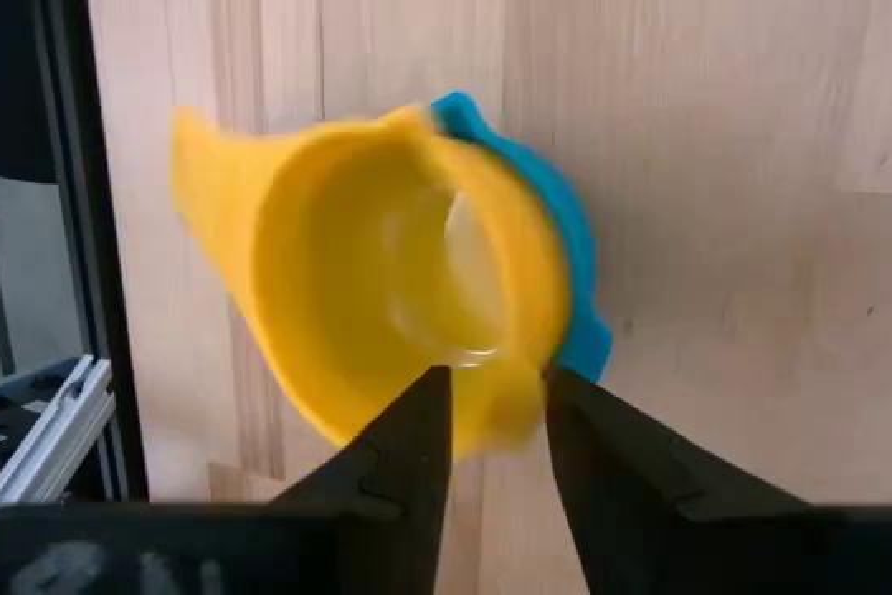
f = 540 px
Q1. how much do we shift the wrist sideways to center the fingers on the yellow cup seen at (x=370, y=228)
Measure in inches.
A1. left: 1.5in

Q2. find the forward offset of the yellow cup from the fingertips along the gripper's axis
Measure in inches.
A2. 2.5in

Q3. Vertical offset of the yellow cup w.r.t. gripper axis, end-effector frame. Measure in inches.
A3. up: 0.7in

